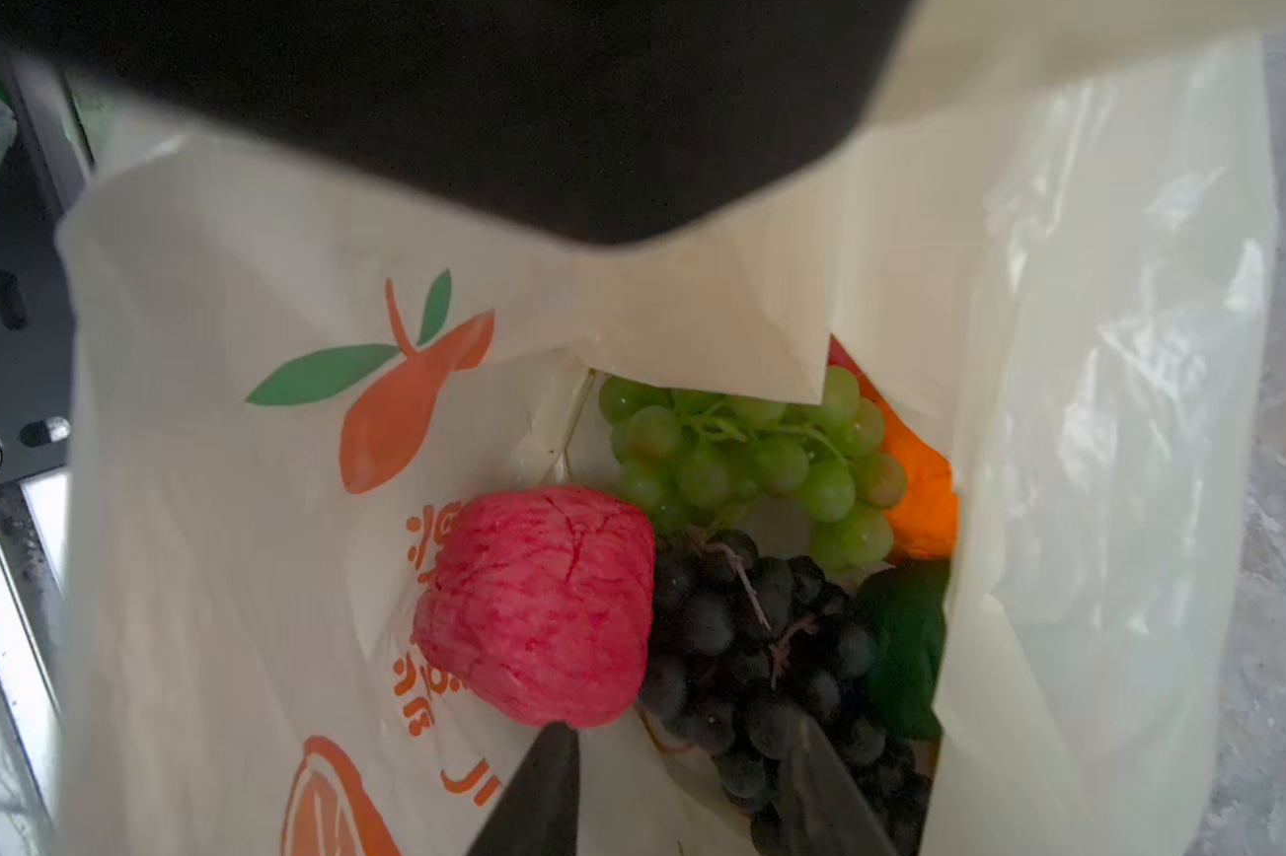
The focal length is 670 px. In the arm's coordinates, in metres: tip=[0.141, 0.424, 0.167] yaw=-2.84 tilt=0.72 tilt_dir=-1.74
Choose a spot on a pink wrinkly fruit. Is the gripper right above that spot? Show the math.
Pink wrinkly fruit: at (540, 603)
Going straight down, the gripper lands at: (553, 624)
Error right in the image ≈ -0.004 m
Error up in the image ≈ 0.004 m
Image right, in the arm's axes = (cos(yaw), sin(yaw)) = (cos(-2.84), sin(-2.84)) = (-0.955, -0.297)
Image up, in the arm's axes = (-sin(yaw), cos(yaw)) = (0.297, -0.955)
Move = error right · image right + error up · image up = -0.004 · (-0.955, -0.297) + 0.004 · (0.297, -0.955) = (0.005, -0.003) m
New position = tip + move = (0.141, 0.424) + (0.005, -0.003) = (0.146, 0.421) m
Length of the move = √(0.005² + (-0.003)²) = 0.006 m
Lined up (within 0.02 m)? 0.006 < 0.02, so yes
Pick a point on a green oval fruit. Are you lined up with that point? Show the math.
Green oval fruit: at (904, 643)
Going straight down, the gripper lands at: (553, 624)
Error right in the image ≈ 0.121 m
Error up in the image ≈ -0.016 m
Image right, in the arm's axes = (cos(yaw), sin(yaw)) = (cos(-2.84), sin(-2.84)) = (-0.955, -0.297)
Image up, in the arm's axes = (-sin(yaw), cos(yaw)) = (0.297, -0.955)
Move = error right · image right + error up · image up = 0.121 · (-0.955, -0.297) + (-0.016) · (0.297, -0.955) = (-0.120, -0.021) m
New position = tip + move = (0.141, 0.424) + (-0.120, -0.021) = (0.021, 0.403) m
Length of the move = √((-0.120)² + (-0.021)²) = 0.122 m
Lined up (within 0.02 m)? 0.122 ≥ 0.02, so no
